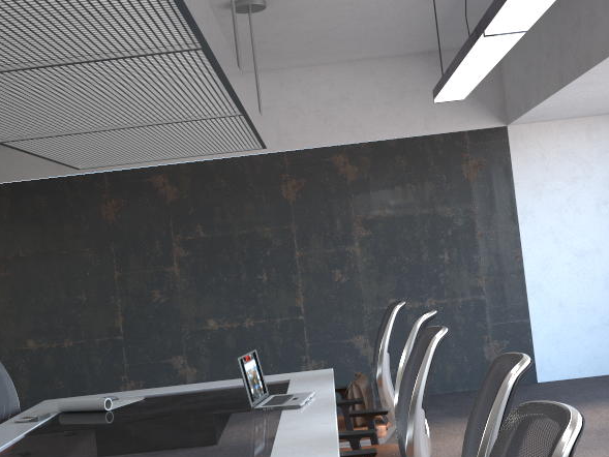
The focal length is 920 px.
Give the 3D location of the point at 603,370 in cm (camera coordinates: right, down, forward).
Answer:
(292, 139, 896)

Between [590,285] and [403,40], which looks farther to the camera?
[590,285]

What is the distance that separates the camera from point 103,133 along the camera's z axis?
518 cm

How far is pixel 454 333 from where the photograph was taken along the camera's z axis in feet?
29.5

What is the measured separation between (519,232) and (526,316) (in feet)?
2.74

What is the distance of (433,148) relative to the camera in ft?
29.7

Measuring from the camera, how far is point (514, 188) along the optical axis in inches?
355

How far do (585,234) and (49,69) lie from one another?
6.70 metres

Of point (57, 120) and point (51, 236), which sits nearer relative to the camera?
point (57, 120)

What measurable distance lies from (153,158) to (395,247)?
3.23m

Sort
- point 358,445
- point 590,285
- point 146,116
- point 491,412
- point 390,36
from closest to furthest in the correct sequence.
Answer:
point 491,412 → point 358,445 → point 146,116 → point 390,36 → point 590,285

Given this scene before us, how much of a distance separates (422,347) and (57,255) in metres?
6.21

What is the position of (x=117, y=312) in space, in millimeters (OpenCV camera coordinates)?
(-1847, 832, 9074)

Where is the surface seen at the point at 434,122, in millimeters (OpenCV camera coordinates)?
(1289, -1048, 9052)

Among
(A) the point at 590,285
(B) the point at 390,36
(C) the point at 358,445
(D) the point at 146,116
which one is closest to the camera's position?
(C) the point at 358,445

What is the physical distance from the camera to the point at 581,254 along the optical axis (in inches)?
354

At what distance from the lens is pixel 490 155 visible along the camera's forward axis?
903 centimetres

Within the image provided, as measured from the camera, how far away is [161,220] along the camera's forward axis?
9.09 meters

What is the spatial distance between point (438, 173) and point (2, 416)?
193 inches

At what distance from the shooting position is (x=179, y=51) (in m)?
3.30

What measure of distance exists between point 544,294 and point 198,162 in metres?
3.65

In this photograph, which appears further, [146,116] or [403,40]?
[403,40]

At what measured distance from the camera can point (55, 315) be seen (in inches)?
358
